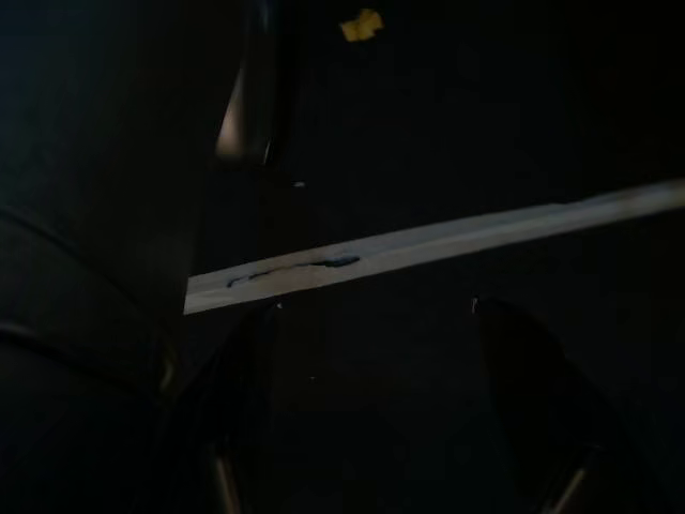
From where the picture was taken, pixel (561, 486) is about seven centimetres away.
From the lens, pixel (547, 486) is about seven centimetres away.
